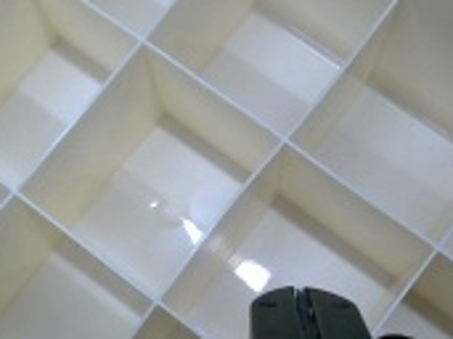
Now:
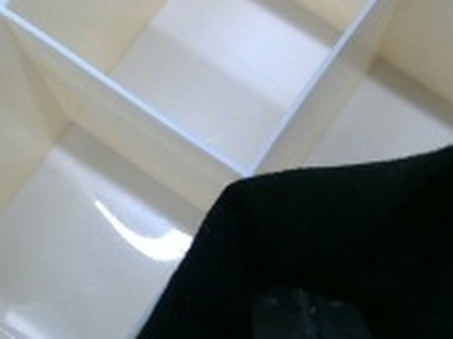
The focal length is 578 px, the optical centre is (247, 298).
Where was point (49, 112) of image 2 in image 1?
[176, 328]
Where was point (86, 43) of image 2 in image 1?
[205, 286]
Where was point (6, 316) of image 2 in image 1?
out of view
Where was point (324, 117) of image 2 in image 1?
out of view
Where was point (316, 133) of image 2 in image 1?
out of view
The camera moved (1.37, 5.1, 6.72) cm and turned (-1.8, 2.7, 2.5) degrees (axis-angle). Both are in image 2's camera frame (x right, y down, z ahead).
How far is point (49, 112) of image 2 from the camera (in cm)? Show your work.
In image 1: (176, 328)
Lens distortion: small
Corrected for the turn = (176, 328) rotated by (1.8, -2.7, -2.5) degrees = (149, 314)
Shift in y = 314 − 112 = 202 px
Pixels from centre = 314 − 298 = 16 px
Depth = (focal length × move down − pixels from centre × move ahead) ÷ shift = (578 × 5.1 − 16 × 6.72) ÷ 202 = (2947.8 − 107.52) ÷ 202 = 2840.28 ÷ 202 = 14.1 cm
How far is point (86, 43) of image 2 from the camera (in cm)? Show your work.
In image 1: (205, 286)
Lens distortion: small
Corrected for the turn = (205, 286) rotated by (1.8, -2.7, -2.5) degrees = (177, 270)
Shift in y = 270 − 43 = 227 px
Pixels from centre = 270 − 298 = -28 px
Depth = (focal length × move down − pixels from centre × move ahead) ÷ shift = (578 × 5.1 − (-28) × 6.72) ÷ 227 = (2947.8 − (-188.16)) ÷ 227 = 3135.96 ÷ 227 = 13.8 cm
